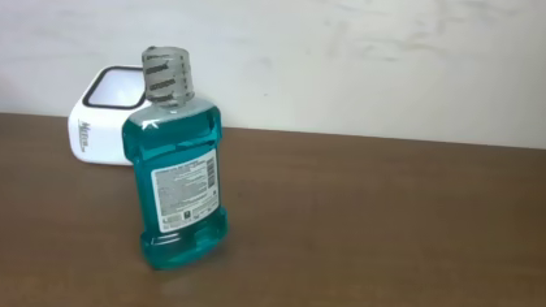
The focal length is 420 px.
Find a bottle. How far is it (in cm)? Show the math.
Pixel: (172, 132)
Endpoints: (167, 47), (180, 265)
Size in the image = sqrt((180 - 167)^2 + (265 - 47)^2) = 218 px
Actual size ≈ 17.4 cm
Depth = focal length * actual size / size in the image = 420 * 17.4 / 218 = 33.5 cm
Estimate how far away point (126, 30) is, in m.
0.577
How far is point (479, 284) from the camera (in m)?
0.362
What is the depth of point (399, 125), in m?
0.634
